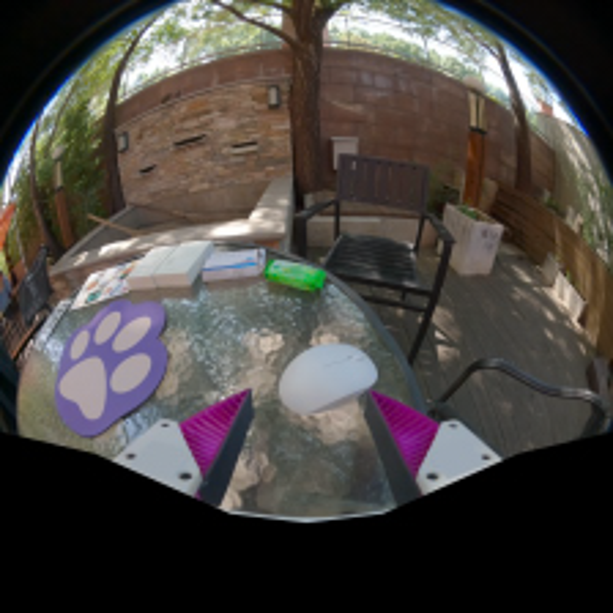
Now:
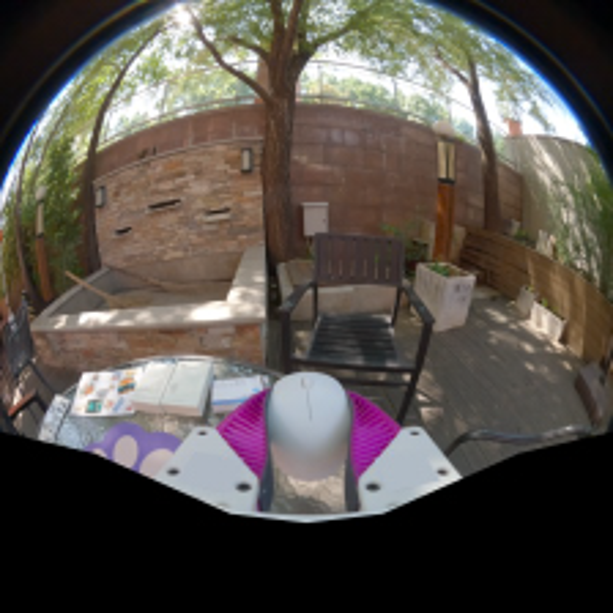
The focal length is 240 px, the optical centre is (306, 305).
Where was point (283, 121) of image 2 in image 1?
[310, 63]
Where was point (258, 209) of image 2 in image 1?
[286, 141]
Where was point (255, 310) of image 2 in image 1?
[276, 226]
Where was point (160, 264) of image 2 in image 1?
[185, 197]
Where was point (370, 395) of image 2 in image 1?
[387, 322]
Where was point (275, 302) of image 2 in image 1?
[300, 230]
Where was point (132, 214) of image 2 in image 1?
[157, 153]
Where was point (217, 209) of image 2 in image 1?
[244, 142]
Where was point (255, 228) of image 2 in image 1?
[283, 159]
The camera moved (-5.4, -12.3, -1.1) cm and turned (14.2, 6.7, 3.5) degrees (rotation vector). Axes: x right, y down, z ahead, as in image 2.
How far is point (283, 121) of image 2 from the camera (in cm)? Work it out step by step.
Match in image 1: (310, 63)
Lens distortion: too large to triangulate
Estimated depth ~ 218.2 cm
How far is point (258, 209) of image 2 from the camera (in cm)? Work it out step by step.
Match in image 1: (286, 141)
Lens distortion: too large to triangulate
Estimated depth ~ 273.3 cm
